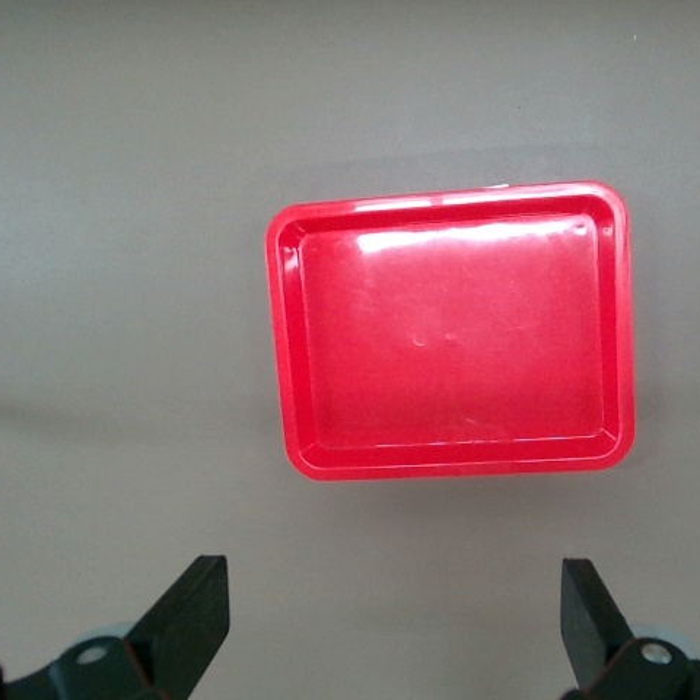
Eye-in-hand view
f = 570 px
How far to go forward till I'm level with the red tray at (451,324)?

38.9 centimeters

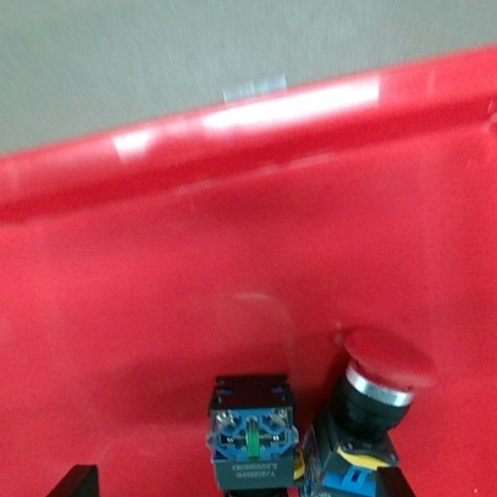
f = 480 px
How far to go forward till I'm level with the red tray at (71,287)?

3.4 centimeters

